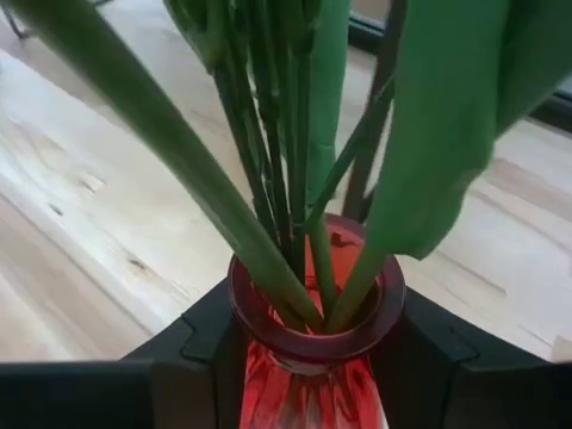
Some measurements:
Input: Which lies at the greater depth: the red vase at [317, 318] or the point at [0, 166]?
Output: the point at [0, 166]
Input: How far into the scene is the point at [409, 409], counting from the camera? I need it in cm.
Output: 7.5 centimeters
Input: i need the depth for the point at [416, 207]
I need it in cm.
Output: 6.7 centimeters
